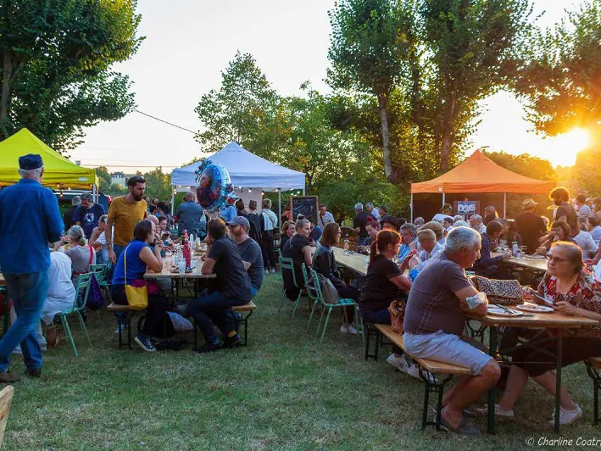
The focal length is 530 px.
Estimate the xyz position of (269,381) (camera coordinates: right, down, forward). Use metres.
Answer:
(-0.26, 1.30, 4.41)

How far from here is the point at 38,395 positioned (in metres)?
3.89

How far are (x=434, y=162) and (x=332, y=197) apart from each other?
624 cm

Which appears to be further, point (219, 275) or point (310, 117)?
point (310, 117)

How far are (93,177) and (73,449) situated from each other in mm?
6608

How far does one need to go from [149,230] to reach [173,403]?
194cm

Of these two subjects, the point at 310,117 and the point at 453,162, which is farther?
the point at 310,117

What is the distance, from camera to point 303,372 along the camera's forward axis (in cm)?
466

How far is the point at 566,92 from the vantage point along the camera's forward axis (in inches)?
672

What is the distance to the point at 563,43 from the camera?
1686 centimetres

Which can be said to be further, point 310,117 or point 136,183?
point 310,117

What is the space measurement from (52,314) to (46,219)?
127 cm

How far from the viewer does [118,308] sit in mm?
5156

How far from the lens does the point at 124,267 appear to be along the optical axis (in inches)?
204

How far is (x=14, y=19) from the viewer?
44.4 feet

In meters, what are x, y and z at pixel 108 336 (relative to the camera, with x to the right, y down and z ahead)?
(-2.11, 1.23, 5.75)

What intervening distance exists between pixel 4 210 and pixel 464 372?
3.53 meters

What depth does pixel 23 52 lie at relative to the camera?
14.2 meters

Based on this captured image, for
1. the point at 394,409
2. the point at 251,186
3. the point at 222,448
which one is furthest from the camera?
the point at 251,186

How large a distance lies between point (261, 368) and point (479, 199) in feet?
50.9

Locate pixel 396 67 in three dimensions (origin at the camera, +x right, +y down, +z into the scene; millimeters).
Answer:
(3469, -5735, 19237)

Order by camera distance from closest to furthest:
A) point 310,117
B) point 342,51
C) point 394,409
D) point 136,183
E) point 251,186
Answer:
1. point 394,409
2. point 136,183
3. point 251,186
4. point 342,51
5. point 310,117

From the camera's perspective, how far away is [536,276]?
796 centimetres
